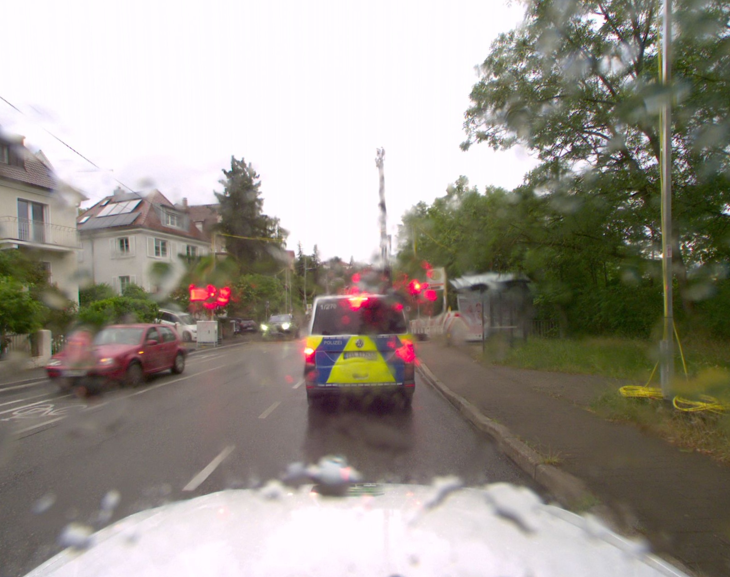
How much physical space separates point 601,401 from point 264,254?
46.3 meters

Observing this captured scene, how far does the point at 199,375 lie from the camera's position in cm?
1174

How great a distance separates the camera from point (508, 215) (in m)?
13.2

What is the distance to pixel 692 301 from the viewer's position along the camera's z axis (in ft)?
47.9

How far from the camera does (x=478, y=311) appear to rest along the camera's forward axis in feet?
63.0

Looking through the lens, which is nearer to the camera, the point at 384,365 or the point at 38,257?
the point at 384,365

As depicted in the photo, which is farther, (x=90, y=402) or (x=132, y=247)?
(x=132, y=247)

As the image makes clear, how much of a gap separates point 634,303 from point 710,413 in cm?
1400

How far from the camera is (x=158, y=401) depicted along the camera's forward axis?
8046 millimetres

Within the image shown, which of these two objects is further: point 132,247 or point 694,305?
point 132,247

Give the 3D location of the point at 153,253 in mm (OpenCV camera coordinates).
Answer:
(-17100, -2721, 34803)

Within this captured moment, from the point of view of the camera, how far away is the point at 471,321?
19.2 m

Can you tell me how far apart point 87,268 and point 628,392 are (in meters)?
39.4

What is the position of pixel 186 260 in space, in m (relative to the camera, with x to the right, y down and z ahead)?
(-15.47, -2.37, 37.46)

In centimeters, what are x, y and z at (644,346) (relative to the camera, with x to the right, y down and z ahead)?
(779, 163, 1278)

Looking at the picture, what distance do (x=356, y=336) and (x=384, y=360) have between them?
587mm

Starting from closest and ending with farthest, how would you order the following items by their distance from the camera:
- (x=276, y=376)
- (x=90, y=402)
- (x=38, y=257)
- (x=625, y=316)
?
(x=90, y=402), (x=276, y=376), (x=625, y=316), (x=38, y=257)

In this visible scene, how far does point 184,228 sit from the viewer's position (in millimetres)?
39064

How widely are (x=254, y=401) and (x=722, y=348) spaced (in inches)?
439

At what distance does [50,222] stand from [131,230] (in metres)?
11.4

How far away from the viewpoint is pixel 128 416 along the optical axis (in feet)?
22.2

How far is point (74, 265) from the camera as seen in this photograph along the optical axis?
2358 cm

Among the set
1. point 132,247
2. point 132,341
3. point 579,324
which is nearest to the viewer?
point 132,341
